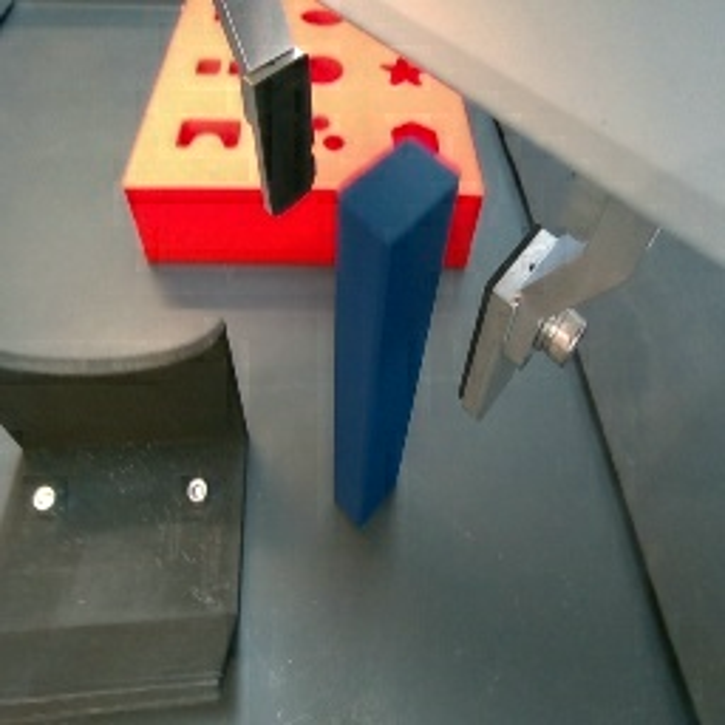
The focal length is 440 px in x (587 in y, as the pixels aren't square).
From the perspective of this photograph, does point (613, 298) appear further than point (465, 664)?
Yes

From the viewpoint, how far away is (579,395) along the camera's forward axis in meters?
0.277

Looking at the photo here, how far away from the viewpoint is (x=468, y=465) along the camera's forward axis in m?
0.252

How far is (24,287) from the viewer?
0.296 meters

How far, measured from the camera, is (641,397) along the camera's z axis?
0.248 metres

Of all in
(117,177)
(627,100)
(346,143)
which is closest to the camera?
(627,100)

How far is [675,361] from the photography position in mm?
240

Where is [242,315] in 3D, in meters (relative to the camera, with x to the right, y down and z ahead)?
(-0.074, -0.023, 0.294)

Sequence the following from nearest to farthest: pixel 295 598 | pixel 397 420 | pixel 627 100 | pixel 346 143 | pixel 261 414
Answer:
1. pixel 627 100
2. pixel 397 420
3. pixel 295 598
4. pixel 261 414
5. pixel 346 143

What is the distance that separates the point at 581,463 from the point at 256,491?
0.186 m

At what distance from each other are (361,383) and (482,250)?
212 mm

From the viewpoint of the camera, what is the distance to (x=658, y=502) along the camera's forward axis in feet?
0.746

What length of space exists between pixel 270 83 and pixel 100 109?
13.42 inches

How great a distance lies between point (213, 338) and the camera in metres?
0.195

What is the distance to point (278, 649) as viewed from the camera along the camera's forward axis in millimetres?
205

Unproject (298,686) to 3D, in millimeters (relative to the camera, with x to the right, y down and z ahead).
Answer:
(-25, 110, 198)

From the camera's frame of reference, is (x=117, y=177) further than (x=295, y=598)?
Yes

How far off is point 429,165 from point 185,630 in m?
0.176

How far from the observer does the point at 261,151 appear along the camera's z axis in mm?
151

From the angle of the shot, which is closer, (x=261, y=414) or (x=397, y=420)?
(x=397, y=420)

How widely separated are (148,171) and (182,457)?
5.52 inches

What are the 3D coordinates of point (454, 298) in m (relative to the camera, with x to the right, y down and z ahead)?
(0.070, -0.033, 0.309)

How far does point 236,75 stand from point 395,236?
29.5 centimetres
